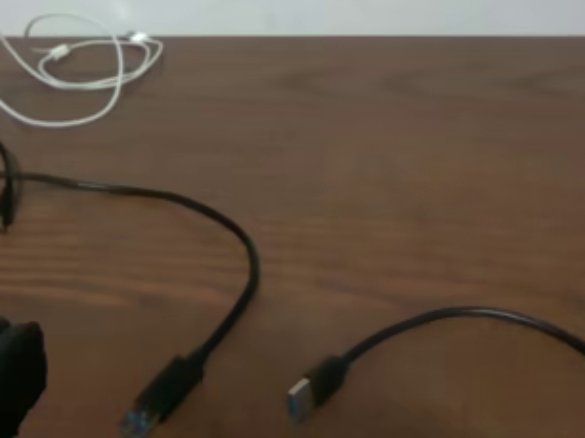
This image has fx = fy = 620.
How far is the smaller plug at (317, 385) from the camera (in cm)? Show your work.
Actual size ≈ 3.5 cm
Opposite edges: (290, 413), (344, 359)
Size in pixels = √((344 - 290)² + (413 - 359)²) = 76 px
Depth = focal length × actual size / size in pixels = 620 × 3.5 / 76 = 28.6 cm
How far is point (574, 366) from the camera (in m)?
0.286
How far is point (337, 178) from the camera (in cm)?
41.2
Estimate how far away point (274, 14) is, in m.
0.606
